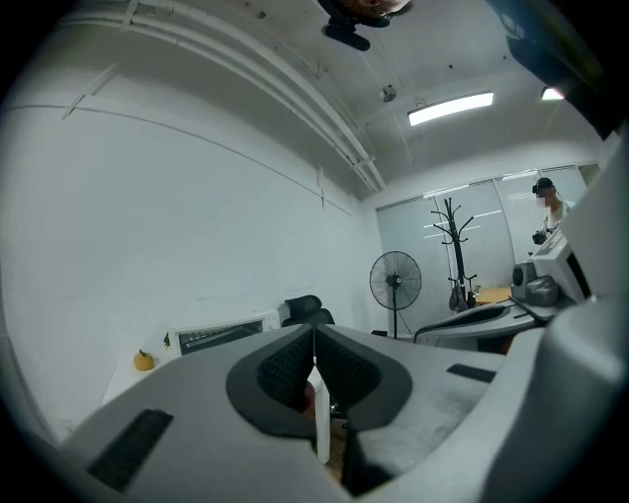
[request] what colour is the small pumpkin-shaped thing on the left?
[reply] it's a yellowish orange.
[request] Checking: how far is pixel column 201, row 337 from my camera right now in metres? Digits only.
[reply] 0.55
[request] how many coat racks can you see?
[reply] just one
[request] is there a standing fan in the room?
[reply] yes, there's a standing fan near the back wall.
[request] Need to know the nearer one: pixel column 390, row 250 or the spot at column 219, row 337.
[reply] spot at column 219, row 337
